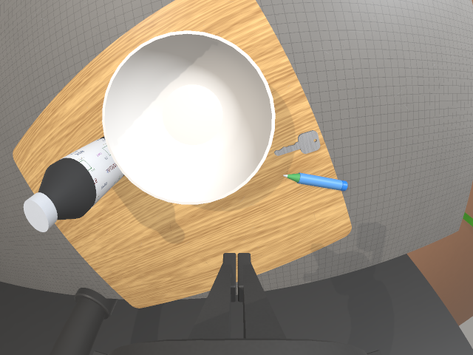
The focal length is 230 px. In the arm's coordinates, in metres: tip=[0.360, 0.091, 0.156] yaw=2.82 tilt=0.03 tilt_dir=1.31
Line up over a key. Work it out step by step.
Key: pixel (302, 143)
Where the gripper would land: (236, 165)
Offset right in the image ≈ 0.077 m
Offset up in the image ≈ 0.017 m
Image right, in the arm's axes = (cos(yaw), sin(yaw)) = (cos(2.82), sin(2.82)) = (-0.949, 0.316)
Image up, in the arm's axes = (-sin(yaw), cos(yaw)) = (-0.316, -0.949)
Move = offset right × image right + offset up × image up = 0.077 × (-0.949, 0.316) + 0.017 × (-0.316, -0.949) = (-0.078, 0.008) m
New position = tip + move = (0.360, 0.091) + (-0.078, 0.008) = (0.282, 0.099) m
Distance to move = √((-0.078)² + 0.008²) = 0.078 m
Lined up before moving (within 0.02 m)? 0.078 ≥ 0.02, so no
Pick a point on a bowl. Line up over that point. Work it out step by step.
Bowl: pixel (188, 117)
Where the gripper would land: (236, 165)
Offset right in the image ≈ -0.052 m
Offset up in the image ≈ 0.047 m
Image right, in the arm's axes = (cos(yaw), sin(yaw)) = (cos(2.82), sin(2.82)) = (-0.949, 0.316)
Image up, in the arm's axes = (-sin(yaw), cos(yaw)) = (-0.316, -0.949)
Move = offset right × image right + offset up × image up = -0.052 × (-0.949, 0.316) + 0.047 × (-0.316, -0.949) = (0.034, -0.061) m
New position = tip + move = (0.360, 0.091) + (0.034, -0.061) = (0.394, 0.030) m
Distance to move = √(0.034² + (-0.061)²) = 0.070 m
Lined up before moving (within 0.02 m)? 0.070 ≥ 0.02, so no
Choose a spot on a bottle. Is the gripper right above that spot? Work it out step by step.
Bottle: pixel (72, 186)
Where the gripper would land: (236, 165)
Offset right in the image ≈ -0.138 m
Offset up in the image ≈ 0.014 m (measured parallel to the ground, though from here the point appears below the landing spot)
Image right, in the arm's axes = (cos(yaw), sin(yaw)) = (cos(2.82), sin(2.82)) = (-0.949, 0.316)
Image up, in the arm's axes = (-sin(yaw), cos(yaw)) = (-0.316, -0.949)
Move = offset right × image right + offset up × image up = -0.138 × (-0.949, 0.316) + 0.014 × (-0.316, -0.949) = (0.127, -0.057) m
New position = tip + move = (0.360, 0.091) + (0.127, -0.057) = (0.487, 0.034) m
Distance to move = √(0.127² + (-0.057)²) = 0.139 m
Lined up (within 0.02 m)? 0.139 ≥ 0.02, so no
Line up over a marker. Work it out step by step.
Marker: pixel (318, 181)
Where the gripper would land: (236, 165)
Offset right in the image ≈ 0.098 m
Offset up in the image ≈ -0.026 m
Image right, in the arm's axes = (cos(yaw), sin(yaw)) = (cos(2.82), sin(2.82)) = (-0.949, 0.316)
Image up, in the arm's axes = (-sin(yaw), cos(yaw)) = (-0.316, -0.949)
Move = offset right × image right + offset up × image up = 0.098 × (-0.949, 0.316) + (-0.026) × (-0.316, -0.949) = (-0.085, 0.056) m
New position = tip + move = (0.360, 0.091) + (-0.085, 0.056) = (0.275, 0.147) m
Distance to move = √((-0.085)² + 0.056²) = 0.102 m
Lined up before moving (within 0.02 m)? 0.102 ≥ 0.02, so no
